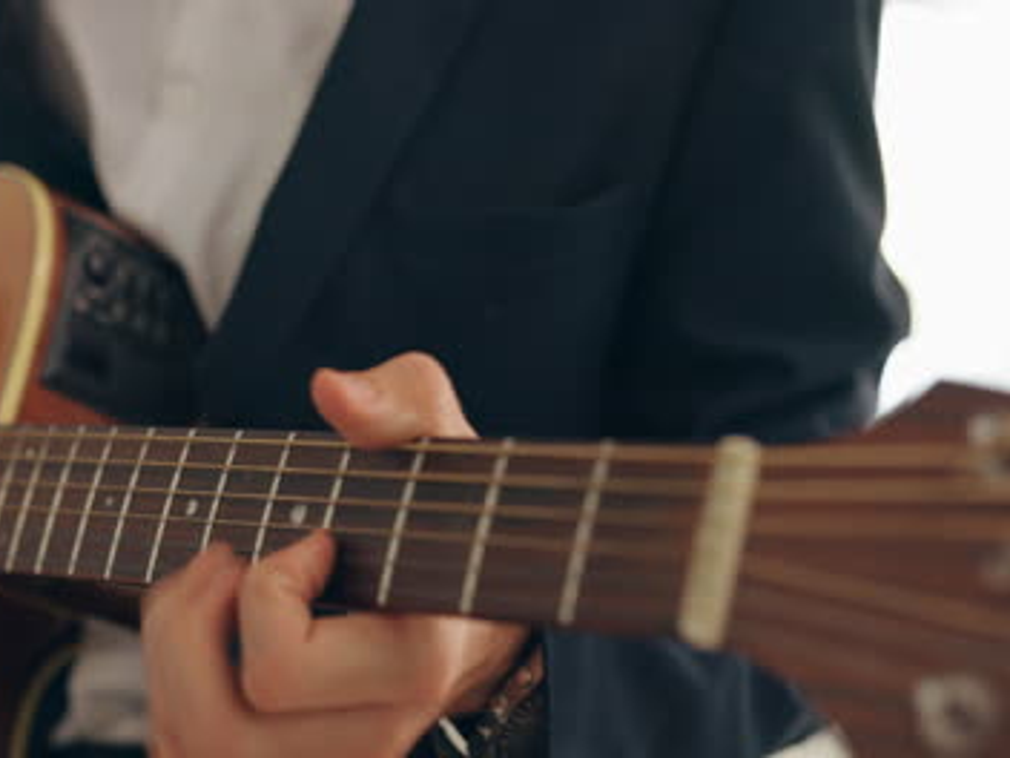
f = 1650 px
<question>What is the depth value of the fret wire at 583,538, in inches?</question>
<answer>17 inches</answer>
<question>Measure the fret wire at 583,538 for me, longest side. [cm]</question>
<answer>5 centimeters</answer>
